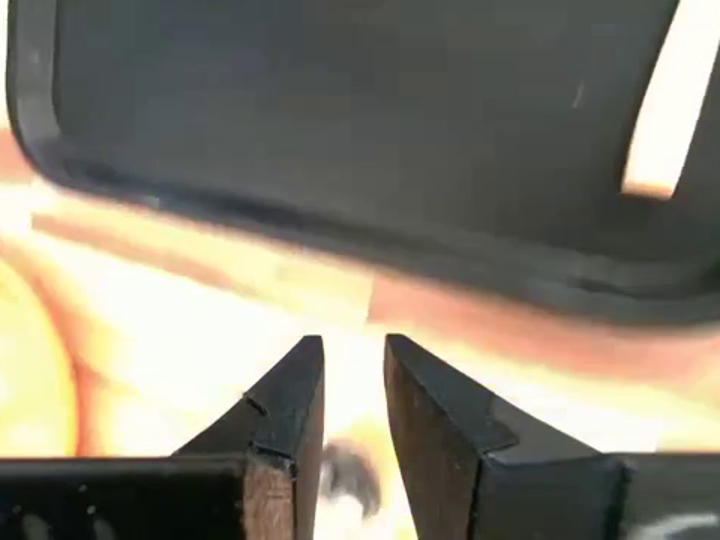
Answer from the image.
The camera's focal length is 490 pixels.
Checking alignment with the orange fork handle at (x=671, y=104): does the arm go left or right? Right, judging by the image.
Using the camera on the wrist, should the hand be nudged up or down to point right at the orange fork handle at (x=671, y=104)? Go up to aim at the orange fork handle at (x=671, y=104).
In gripper-forward terms, how far away is the orange fork handle at (x=671, y=104) from the tips? 0.106 m.
